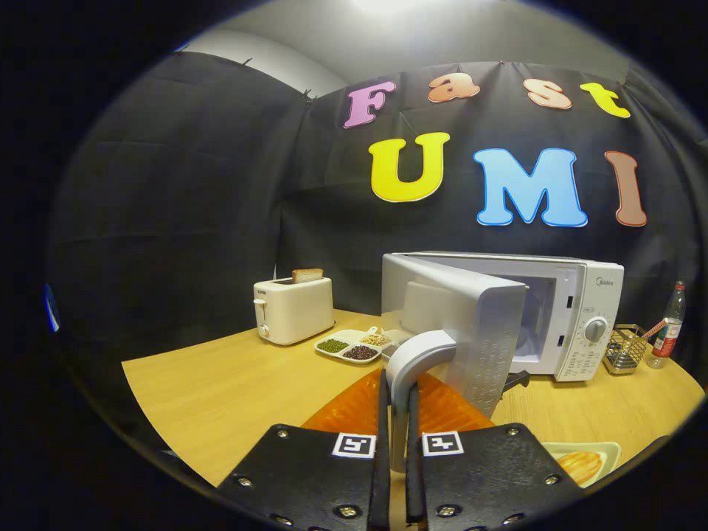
How much distance separates the camera from the surface at x=539, y=229? Round it. Write numbers in words.
Fifty-two centimetres.
From where the camera stands, is the surface at x=333, y=192 or the surface at x=566, y=300 closer?
The surface at x=566, y=300.
The surface at x=436, y=171 is less than 32 centimetres from camera, true? (yes/no)
No.
For this image, determine the depth of the surface at x=324, y=327. Round it. Write numbers in words.
Sixty-five centimetres.
How much distance separates the camera from the surface at x=407, y=374? Round it. Write numbers in words.
Eleven centimetres.
